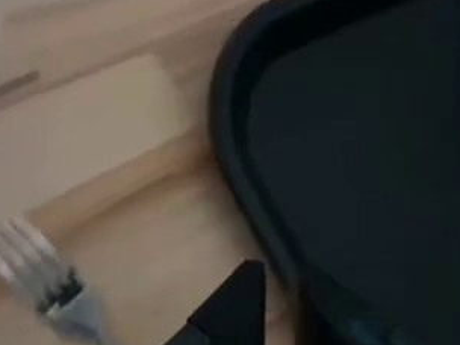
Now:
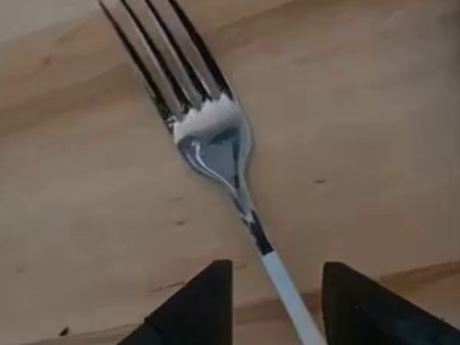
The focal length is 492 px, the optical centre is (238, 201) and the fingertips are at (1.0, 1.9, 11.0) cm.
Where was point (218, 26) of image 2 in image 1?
[62, 235]
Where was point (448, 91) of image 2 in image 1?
[206, 241]
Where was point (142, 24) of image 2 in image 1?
[17, 247]
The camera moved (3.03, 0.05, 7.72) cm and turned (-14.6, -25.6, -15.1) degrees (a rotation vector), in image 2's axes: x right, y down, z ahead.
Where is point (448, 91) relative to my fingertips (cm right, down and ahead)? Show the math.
Match in image 1: (206, 241)
Lens distortion: small
With the camera's turn undone = (206, 241) rotated by (14.6, 25.6, 15.1) degrees = (442, 133)
Shift in y = 133 - 91 = 42 px
Pixels from centre = 133 - 201 = -68 px
Depth = (focal length * move down - pixels from centre * move ahead) / shift = (492 * 0.05 - (-68) * 7.72) / 42 = (24.6 - (-524.96)) / 42 = 549.56 / 42 = 13.1 cm
Right of the camera = (x - centre x) * depth / focal length = (448 - 238) * 13.1 / 492 = 5.6 cm
Down from the camera = (y - centre y) * depth / focal length = (91 - 201) * 13.1 / 492 = -2.9 cm
From the fingertips = (right, down, depth) - fingertips = (5.6, -2.9, 13.1) - (1.0, 1.9, 11.0) = (4.6, -4.8, 2.1) cm
Between the fingers? no
